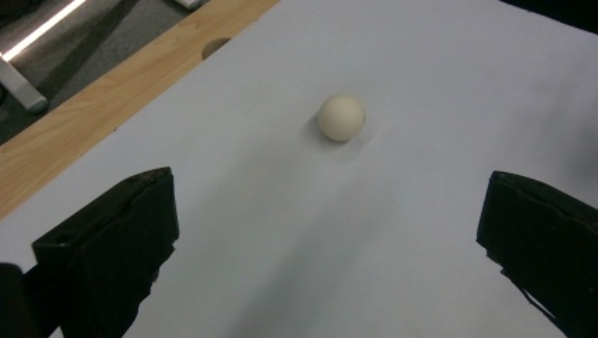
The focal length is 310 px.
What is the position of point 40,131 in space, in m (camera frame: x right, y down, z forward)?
(-0.269, -0.040, 0.316)

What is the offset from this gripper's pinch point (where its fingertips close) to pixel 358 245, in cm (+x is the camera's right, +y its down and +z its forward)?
(3.6, 5.1, 12.0)

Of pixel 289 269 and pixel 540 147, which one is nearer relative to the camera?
pixel 289 269

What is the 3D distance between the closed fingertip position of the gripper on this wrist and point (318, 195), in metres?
0.142

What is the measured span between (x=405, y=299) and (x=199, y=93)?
26.1cm

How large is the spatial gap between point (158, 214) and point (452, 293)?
0.215m

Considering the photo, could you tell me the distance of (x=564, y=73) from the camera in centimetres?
31.5

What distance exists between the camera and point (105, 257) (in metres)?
0.060

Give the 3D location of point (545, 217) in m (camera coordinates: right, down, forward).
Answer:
(0.051, 0.010, 0.063)

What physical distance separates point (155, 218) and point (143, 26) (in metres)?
1.556

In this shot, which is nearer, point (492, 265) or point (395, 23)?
point (492, 265)

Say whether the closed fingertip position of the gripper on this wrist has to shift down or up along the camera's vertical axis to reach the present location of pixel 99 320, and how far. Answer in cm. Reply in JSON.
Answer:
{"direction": "down", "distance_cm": 2.2}

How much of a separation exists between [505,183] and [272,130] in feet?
0.751

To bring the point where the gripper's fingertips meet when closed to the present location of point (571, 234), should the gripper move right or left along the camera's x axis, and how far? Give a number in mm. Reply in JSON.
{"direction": "right", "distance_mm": 43}

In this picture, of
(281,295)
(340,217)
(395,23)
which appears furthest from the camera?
(395,23)

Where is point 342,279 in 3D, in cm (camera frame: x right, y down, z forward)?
(3.1, 8.0, 22.2)

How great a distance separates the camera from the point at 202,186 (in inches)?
10.22

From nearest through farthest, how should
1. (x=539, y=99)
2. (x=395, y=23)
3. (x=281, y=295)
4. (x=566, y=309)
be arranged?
(x=566, y=309) → (x=281, y=295) → (x=539, y=99) → (x=395, y=23)

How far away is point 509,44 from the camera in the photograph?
33.7cm

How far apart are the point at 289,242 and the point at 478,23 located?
0.336m

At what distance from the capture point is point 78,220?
6.3 centimetres

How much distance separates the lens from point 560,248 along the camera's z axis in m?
0.061

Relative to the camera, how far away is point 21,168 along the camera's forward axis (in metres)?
0.296

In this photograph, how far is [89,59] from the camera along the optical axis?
4.078 feet

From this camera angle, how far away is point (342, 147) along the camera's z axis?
27.6 centimetres

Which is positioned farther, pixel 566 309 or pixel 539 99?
pixel 539 99

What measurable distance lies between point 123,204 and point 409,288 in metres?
0.207
